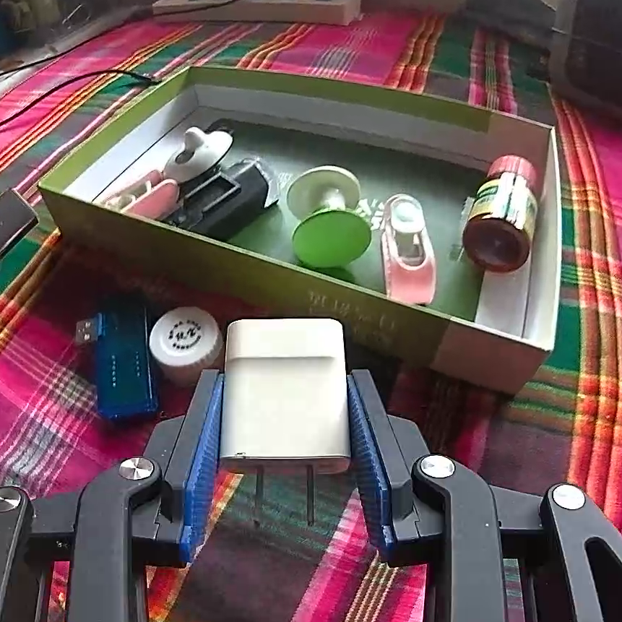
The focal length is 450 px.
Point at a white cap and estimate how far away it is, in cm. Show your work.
Pixel: (184, 342)
Edge pixels: (157, 363), (217, 324)
Span in pixels = √((217 - 157)² + (363 - 324)²) = 72 px
Physical span ≈ 2.7 cm
Distance = focal length × physical span / span in pixels = 450 × 2.7 / 72 = 16.9 cm
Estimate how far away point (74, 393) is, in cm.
16.6
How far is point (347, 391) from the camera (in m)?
0.110
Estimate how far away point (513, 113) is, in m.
0.288
